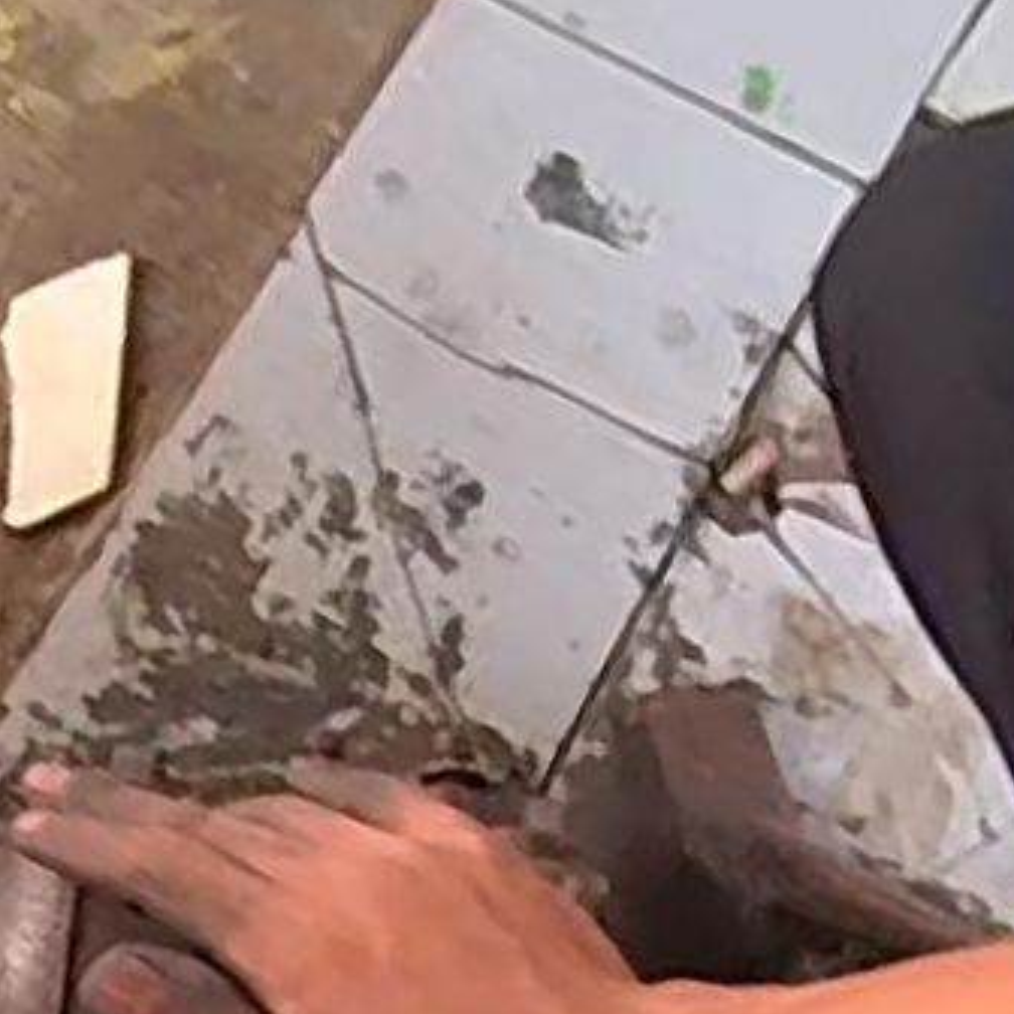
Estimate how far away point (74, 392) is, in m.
0.75
